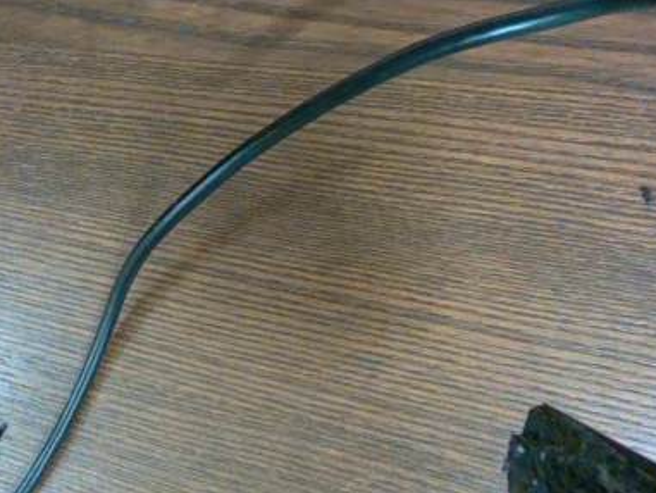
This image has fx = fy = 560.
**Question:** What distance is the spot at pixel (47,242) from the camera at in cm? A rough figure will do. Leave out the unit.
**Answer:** 17

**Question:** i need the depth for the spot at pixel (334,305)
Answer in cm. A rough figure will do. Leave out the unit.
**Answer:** 16

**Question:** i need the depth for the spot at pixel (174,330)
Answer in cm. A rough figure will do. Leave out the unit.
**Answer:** 17

